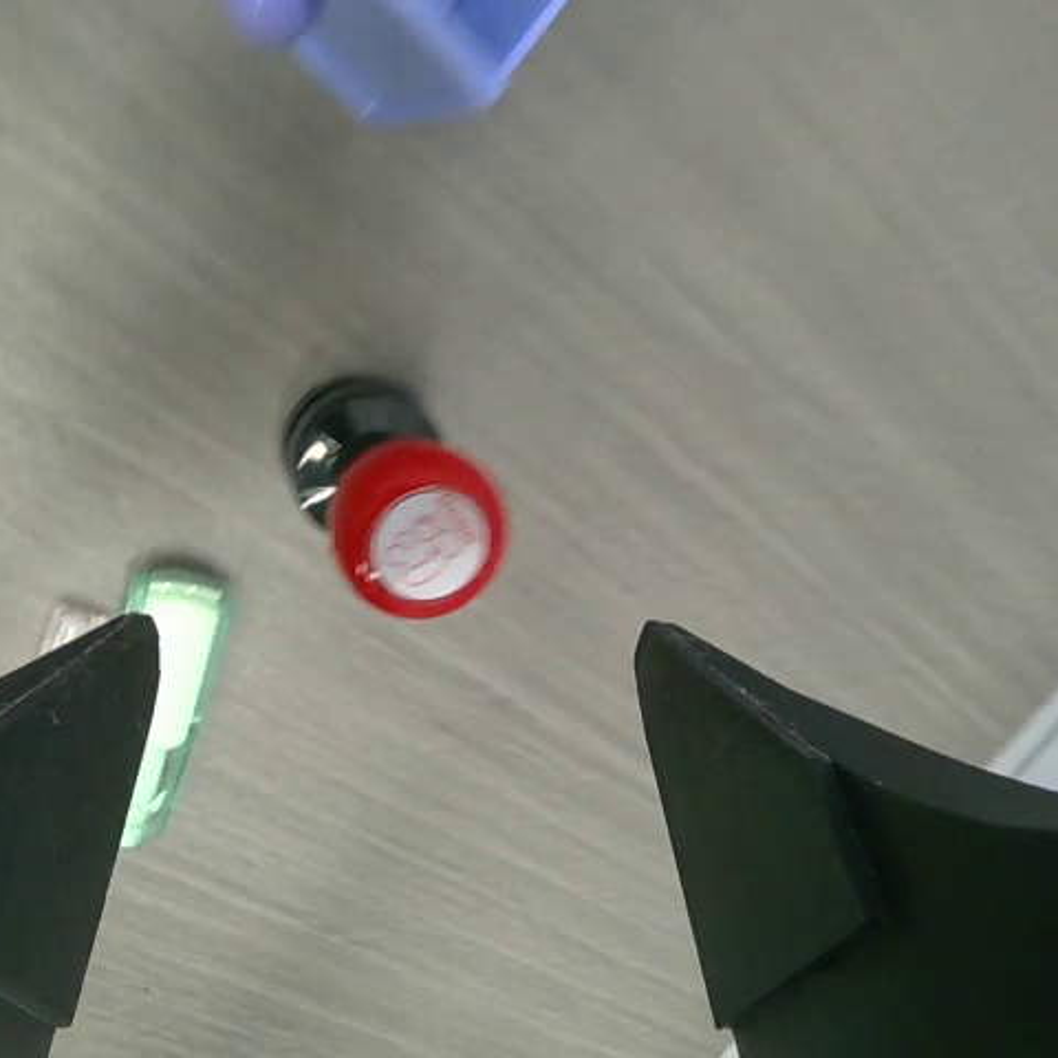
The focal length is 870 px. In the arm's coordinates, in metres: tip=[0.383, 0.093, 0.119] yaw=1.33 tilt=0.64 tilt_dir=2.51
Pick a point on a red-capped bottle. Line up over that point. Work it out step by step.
Red-capped bottle: at (417, 527)
Spot straight below the gripper: (363, 587)
Gap right in the picture ~ 0.010 m
Gap up in the picture ~ 0.013 m
Picture right, in the arm's axes = (cos(yaw), sin(yaw)) = (cos(1.33), sin(1.33)) = (0.238, 0.971)
Picture up, in the arm's axes = (-sin(yaw), cos(yaw)) = (-0.971, 0.238)
Move = gap right * picture right + gap up * picture up = 0.010 * (0.238, 0.971) + 0.013 * (-0.971, 0.238) = (-0.010, 0.013) m
Target = tip + move = (0.383, 0.093) + (-0.010, 0.013) = (0.373, 0.106) m
Length of the move = sqrt((-0.010)**2 + 0.013**2) = 0.016 m
Lined up before moving (within 0.02 m)? 0.016 < 0.02, so yes
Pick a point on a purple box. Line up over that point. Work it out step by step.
Purple box: at (406, 45)
Spot straight below the gripper: (363, 587)
Gap right in the picture ~ 0.007 m
Gap up in the picture ~ 0.096 m
Picture right, in the arm's axes = (cos(yaw), sin(yaw)) = (cos(1.33), sin(1.33)) = (0.238, 0.971)
Picture up, in the arm's axes = (-sin(yaw), cos(yaw)) = (-0.971, 0.238)
Move = gap right * picture right + gap up * picture up = 0.007 * (0.238, 0.971) + 0.096 * (-0.971, 0.238) = (-0.092, 0.030) m
Target = tip + move = (0.383, 0.093) + (-0.092, 0.030) = (0.291, 0.123) m
Length of the move = sqrt((-0.092)**2 + 0.030**2) = 0.097 m
Lined up before moving (within 0.02 m)? 0.097 >= 0.02, so no
